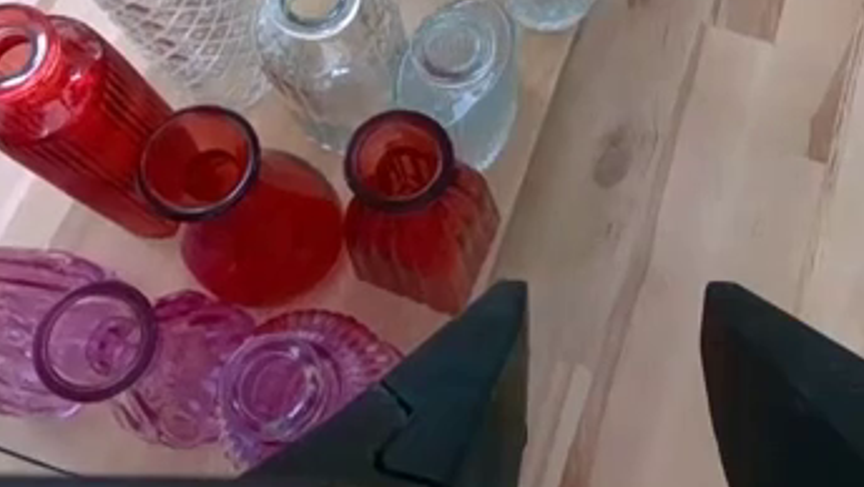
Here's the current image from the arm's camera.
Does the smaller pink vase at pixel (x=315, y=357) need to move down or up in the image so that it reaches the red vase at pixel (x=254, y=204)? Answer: up
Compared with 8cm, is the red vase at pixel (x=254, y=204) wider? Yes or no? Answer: no
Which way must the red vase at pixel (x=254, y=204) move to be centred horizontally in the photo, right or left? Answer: right
